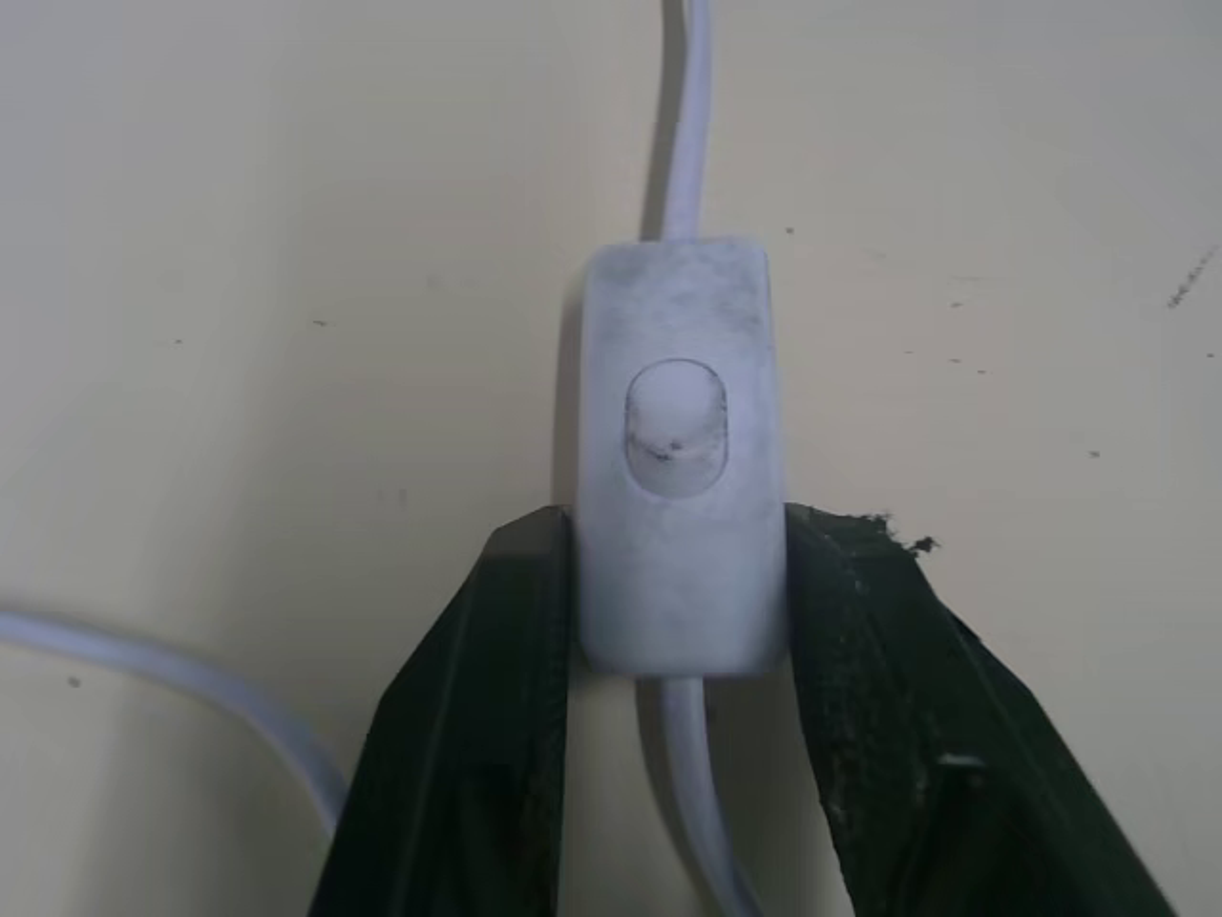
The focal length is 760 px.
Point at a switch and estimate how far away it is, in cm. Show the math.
Pixel: (678, 459)
Endpoints: (675, 360), (675, 497)
Size in pixels = 497 - 360 = 137 px
True size ~ 1.7 cm
Distance from the camera = focal length * true size / size in pixels = 760 * 1.7 / 137 = 9.4 cm
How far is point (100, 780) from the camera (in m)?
0.09
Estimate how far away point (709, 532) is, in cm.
8.7
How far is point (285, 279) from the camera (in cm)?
11.6
